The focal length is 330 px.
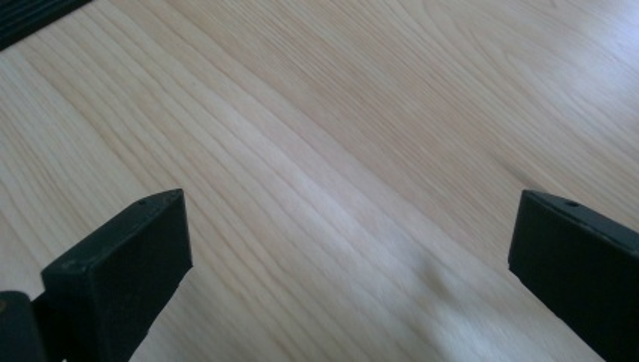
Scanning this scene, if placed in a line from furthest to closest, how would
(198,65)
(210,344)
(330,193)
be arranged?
1. (198,65)
2. (330,193)
3. (210,344)

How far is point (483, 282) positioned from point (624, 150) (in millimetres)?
96

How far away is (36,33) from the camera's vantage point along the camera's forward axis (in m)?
0.175

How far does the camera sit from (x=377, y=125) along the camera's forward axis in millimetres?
153

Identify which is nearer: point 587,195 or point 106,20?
point 587,195

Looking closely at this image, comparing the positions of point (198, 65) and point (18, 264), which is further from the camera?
point (198, 65)

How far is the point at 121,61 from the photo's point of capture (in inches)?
6.60

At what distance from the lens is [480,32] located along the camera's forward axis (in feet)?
0.581

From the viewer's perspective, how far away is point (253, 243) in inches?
5.18

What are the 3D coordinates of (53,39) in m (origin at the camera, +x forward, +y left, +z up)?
(0.173, 0.141, 0.076)

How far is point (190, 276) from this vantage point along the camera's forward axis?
12.7 cm

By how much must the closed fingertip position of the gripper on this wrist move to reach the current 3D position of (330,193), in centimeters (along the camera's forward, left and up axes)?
(2.8, 0.4, 0.3)

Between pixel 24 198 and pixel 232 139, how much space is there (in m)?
0.091

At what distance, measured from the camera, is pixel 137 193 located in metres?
0.140

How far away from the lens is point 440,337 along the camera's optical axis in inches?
4.67

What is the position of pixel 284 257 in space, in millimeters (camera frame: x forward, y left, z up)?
(130, 13, -30)

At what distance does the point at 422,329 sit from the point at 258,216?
7.6 cm

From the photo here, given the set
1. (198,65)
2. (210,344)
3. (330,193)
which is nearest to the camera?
(210,344)

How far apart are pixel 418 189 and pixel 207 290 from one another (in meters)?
0.095

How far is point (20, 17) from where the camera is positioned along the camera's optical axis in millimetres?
174

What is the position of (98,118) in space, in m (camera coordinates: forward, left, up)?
(0.154, 0.104, 0.030)

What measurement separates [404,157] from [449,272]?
0.052m

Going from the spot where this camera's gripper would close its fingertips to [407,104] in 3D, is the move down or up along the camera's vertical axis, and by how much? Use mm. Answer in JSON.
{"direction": "up", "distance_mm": 45}

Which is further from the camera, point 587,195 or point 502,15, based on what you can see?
point 502,15

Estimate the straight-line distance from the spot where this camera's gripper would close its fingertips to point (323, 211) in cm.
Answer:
2.6

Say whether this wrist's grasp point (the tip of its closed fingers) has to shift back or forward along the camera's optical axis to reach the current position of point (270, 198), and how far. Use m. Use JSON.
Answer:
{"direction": "forward", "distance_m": 0.027}

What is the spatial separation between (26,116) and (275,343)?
15.6cm
